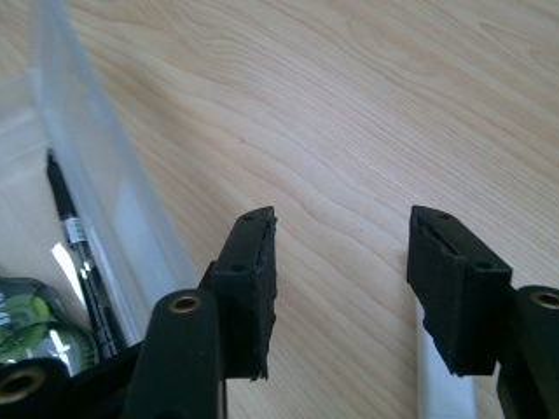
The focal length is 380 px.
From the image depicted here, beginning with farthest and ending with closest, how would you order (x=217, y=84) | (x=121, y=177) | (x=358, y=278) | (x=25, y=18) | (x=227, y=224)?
1. (x=25, y=18)
2. (x=217, y=84)
3. (x=121, y=177)
4. (x=227, y=224)
5. (x=358, y=278)

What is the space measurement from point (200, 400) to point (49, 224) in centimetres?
21.1

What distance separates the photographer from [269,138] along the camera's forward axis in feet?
0.76

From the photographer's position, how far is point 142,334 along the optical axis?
19.0 centimetres

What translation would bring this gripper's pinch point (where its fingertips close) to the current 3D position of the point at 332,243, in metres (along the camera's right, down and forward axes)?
(0.010, 0.011, 0.087)

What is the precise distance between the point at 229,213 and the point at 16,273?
117 mm

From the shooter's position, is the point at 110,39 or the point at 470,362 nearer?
the point at 470,362

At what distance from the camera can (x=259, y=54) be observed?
0.27 m

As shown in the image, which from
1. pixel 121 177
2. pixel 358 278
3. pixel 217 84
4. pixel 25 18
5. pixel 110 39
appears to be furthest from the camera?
pixel 25 18

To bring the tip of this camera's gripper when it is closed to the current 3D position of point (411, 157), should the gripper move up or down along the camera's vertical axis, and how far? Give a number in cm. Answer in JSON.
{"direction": "up", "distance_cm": 3.6}

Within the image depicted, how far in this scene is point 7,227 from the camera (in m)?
0.23

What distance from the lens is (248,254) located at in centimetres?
8.1

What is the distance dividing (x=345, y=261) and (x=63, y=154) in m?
0.18

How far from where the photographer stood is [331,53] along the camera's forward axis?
258mm

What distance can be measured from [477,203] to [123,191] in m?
0.20

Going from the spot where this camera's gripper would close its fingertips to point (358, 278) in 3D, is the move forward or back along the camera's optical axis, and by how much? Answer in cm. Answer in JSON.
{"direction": "forward", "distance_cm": 7.7}

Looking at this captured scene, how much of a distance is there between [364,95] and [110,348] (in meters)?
0.20

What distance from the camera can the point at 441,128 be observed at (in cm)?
22.1

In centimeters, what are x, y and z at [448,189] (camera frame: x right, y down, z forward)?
(9.3, -1.1, 20.3)

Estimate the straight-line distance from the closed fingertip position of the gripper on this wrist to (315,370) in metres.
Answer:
0.09

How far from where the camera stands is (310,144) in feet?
0.74

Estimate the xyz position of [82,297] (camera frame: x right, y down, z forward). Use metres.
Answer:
(-0.100, 0.045, 0.202)

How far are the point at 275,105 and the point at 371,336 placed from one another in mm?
150

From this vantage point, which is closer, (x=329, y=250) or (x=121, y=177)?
(x=329, y=250)

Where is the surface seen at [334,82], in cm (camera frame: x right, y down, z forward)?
(3.6, -8.3, 24.6)

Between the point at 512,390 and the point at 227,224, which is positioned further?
the point at 227,224

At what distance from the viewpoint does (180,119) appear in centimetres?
24.7
